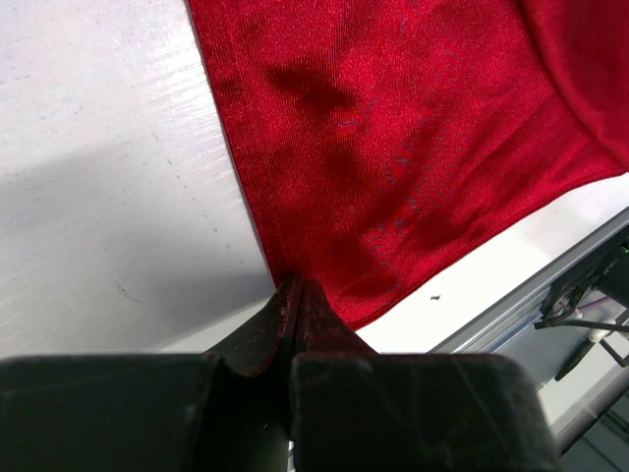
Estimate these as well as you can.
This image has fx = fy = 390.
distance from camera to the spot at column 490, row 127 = 16.6 centimetres
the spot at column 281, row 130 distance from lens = 10.7 centimetres
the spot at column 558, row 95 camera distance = 18.4 centimetres
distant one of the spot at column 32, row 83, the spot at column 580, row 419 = the spot at column 580, row 419
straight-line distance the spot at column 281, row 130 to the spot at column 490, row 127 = 10.5 centimetres
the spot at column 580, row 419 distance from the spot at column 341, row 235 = 262.0 centimetres
